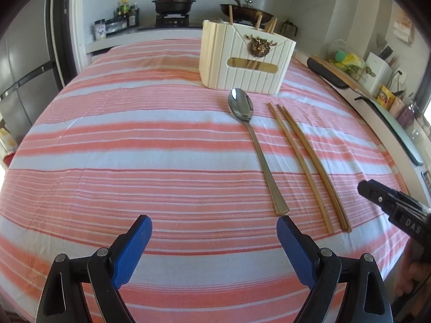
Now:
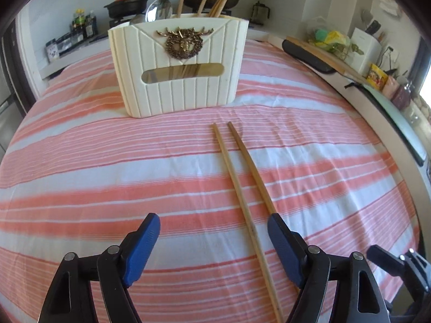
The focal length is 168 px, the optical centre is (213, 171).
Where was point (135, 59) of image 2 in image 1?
[227, 47]
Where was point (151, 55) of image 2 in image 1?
[238, 48]
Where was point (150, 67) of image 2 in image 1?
[235, 56]
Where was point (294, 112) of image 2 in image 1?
[317, 108]
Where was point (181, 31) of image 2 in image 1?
[259, 39]
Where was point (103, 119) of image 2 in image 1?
[182, 84]
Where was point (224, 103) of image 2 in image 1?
[272, 93]
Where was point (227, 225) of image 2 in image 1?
[286, 154]
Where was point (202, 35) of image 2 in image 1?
[270, 45]
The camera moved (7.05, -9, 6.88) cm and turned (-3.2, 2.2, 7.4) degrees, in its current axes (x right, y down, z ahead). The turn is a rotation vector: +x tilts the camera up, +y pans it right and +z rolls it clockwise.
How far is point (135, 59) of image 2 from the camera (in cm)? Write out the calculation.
Same point in image 1: (227, 47)
Lens distortion: too large to triangulate
Depth by eye: about 13.3 cm
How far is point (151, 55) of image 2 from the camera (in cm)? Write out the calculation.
Same point in image 1: (238, 48)
Lens distortion: too large to triangulate
Depth by eye: about 13.6 cm
